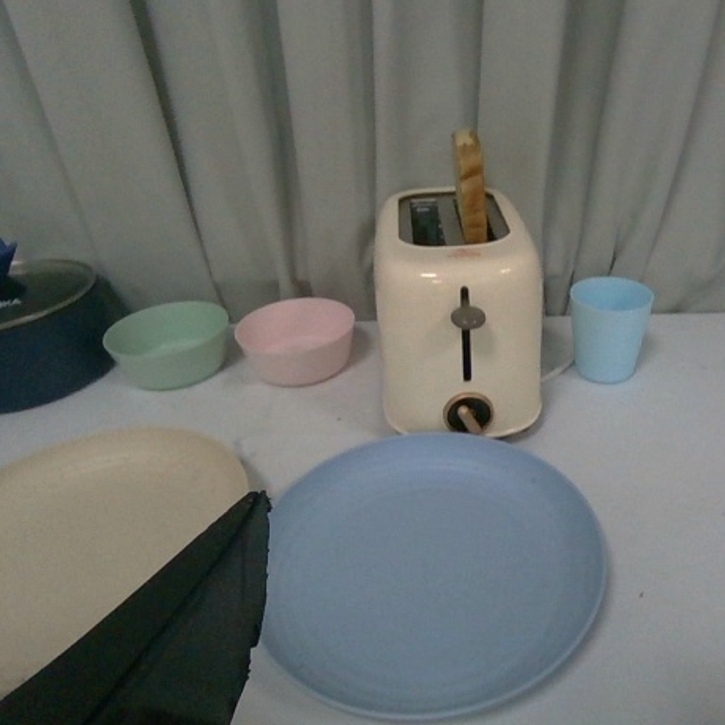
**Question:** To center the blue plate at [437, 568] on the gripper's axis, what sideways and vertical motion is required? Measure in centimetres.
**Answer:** The alignment correction needed for the blue plate at [437, 568] in gripper coordinates is 1.7 centimetres to the left and 25.7 centimetres down.

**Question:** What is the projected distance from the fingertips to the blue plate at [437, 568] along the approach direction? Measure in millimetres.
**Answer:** About 210 millimetres, forward only.

